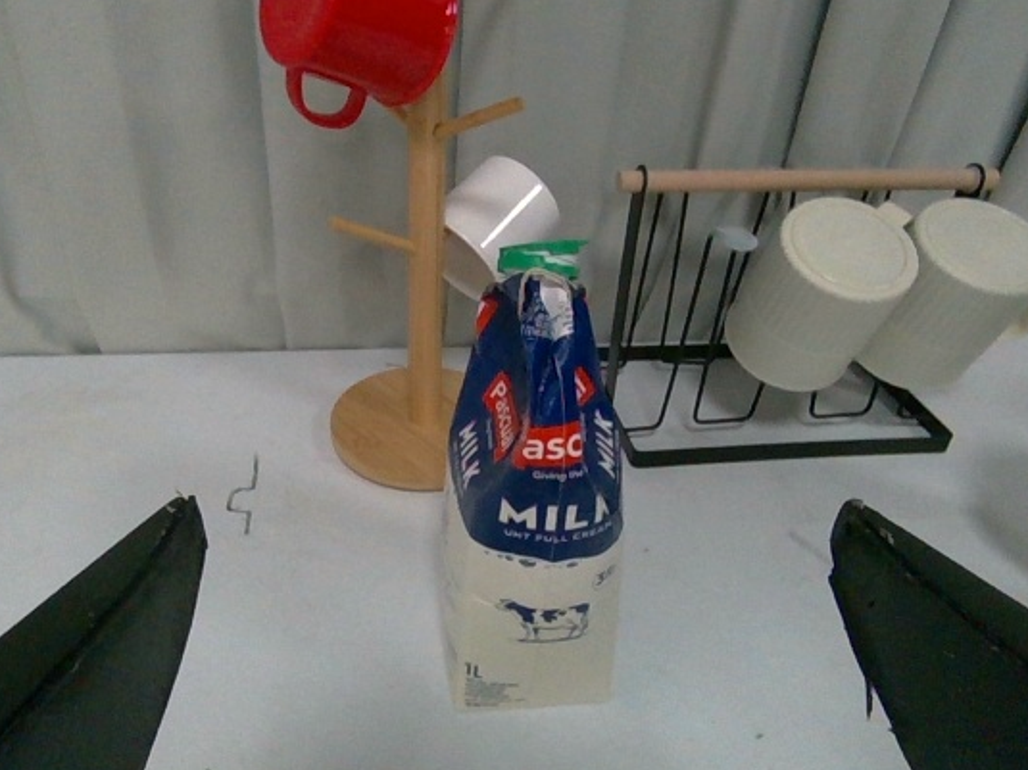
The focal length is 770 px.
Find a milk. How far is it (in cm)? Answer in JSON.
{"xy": [535, 486], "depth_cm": 27.0}
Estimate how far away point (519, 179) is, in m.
0.469
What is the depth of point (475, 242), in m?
0.449
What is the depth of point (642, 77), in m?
0.497
